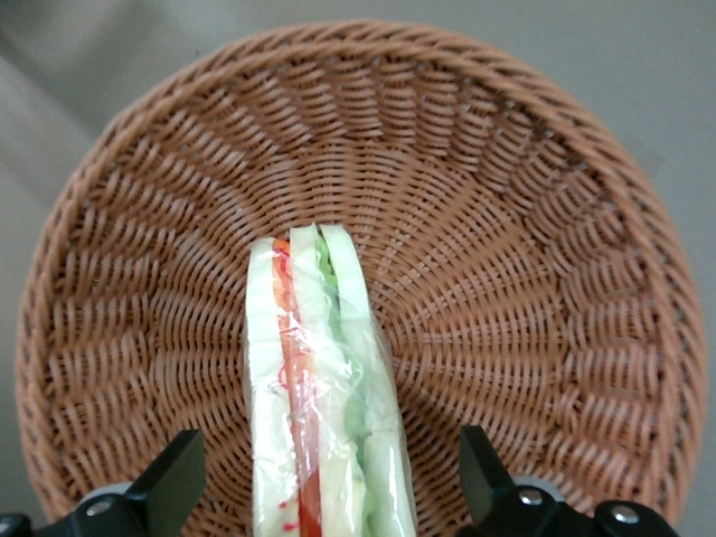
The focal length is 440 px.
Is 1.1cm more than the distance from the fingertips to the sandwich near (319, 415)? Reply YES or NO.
NO
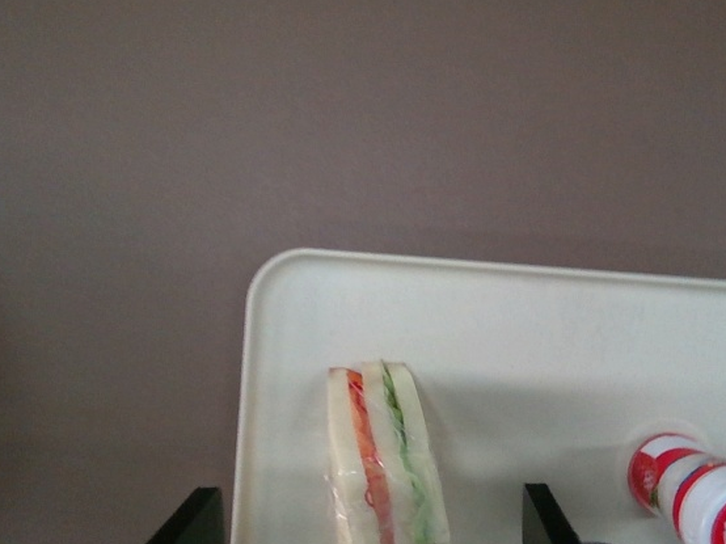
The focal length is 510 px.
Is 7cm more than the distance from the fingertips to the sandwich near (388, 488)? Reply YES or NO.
NO
